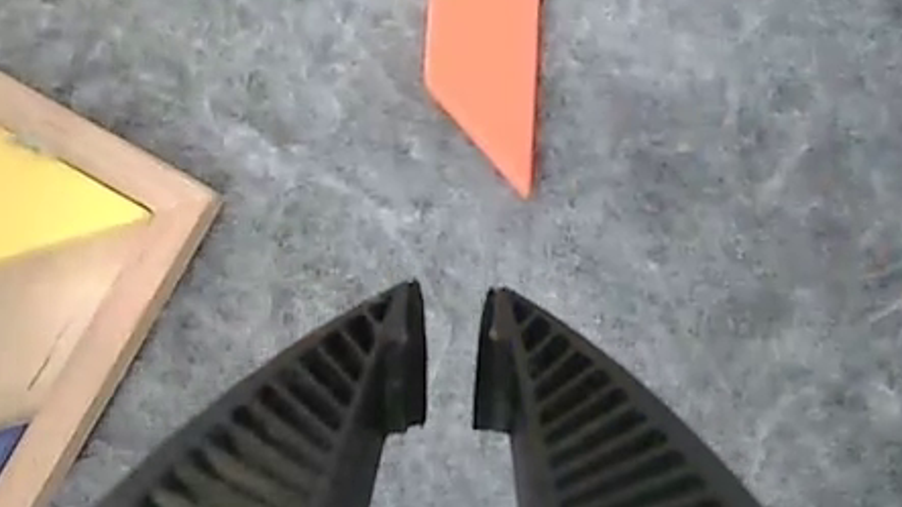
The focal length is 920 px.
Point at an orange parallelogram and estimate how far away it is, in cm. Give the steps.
Position in the image: (483, 66)
Opposite edges: (424, 36), (540, 42)
Span in the image = sqrt((540 - 424)^2 + (42 - 36)^2) = 116 px
Real span ≈ 2.6 cm
Distance = focal length * real span / span in the image = 920 * 2.6 / 116 = 20.6 cm
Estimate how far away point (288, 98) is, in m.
0.214
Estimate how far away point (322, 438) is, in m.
0.099
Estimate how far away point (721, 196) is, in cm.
20.8
